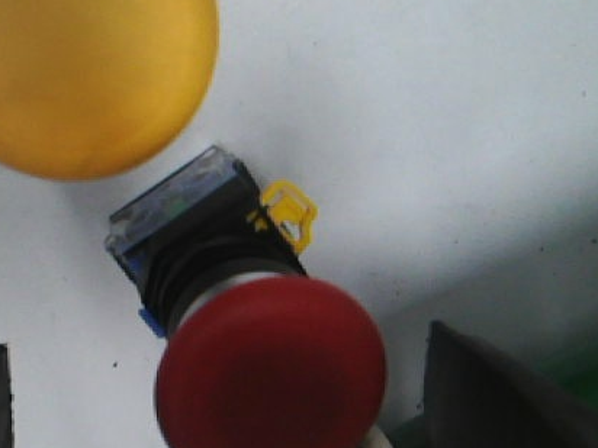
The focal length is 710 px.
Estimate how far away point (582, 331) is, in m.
0.22
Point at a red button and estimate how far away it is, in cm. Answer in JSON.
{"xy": [269, 389], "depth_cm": 11.2}
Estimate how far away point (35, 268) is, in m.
0.18
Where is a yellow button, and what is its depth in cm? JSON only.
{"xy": [66, 23], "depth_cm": 8.7}
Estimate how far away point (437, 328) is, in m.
0.12
